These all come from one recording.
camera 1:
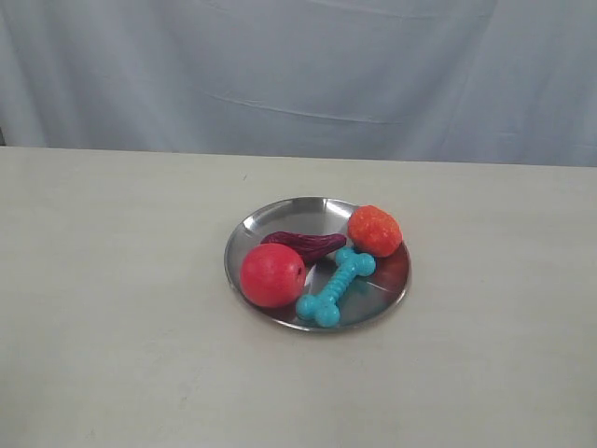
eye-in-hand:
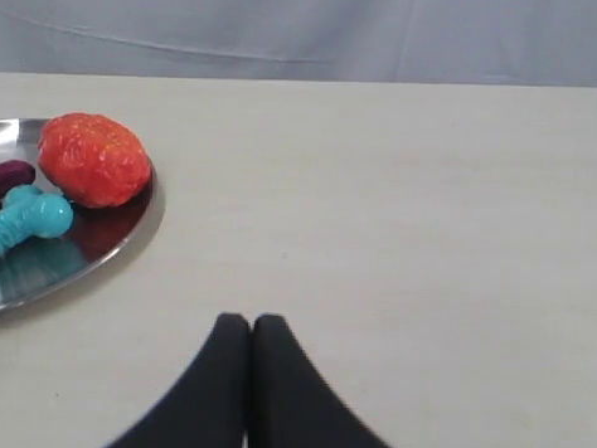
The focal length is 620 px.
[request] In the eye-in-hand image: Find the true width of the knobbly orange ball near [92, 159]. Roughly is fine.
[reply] It measures about 8 centimeters.
